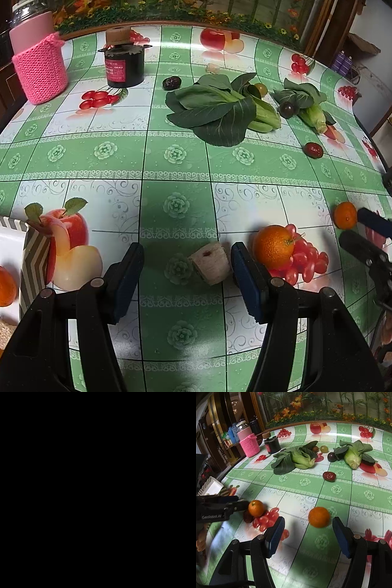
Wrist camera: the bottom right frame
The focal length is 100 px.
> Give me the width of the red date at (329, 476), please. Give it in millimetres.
It measures about 28 millimetres.
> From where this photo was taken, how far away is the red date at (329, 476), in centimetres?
Looks like 18.2 centimetres.
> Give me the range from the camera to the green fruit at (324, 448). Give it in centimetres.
Approximately 26.4 centimetres.
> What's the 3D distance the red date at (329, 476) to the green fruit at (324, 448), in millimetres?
Best guess: 131 millimetres.
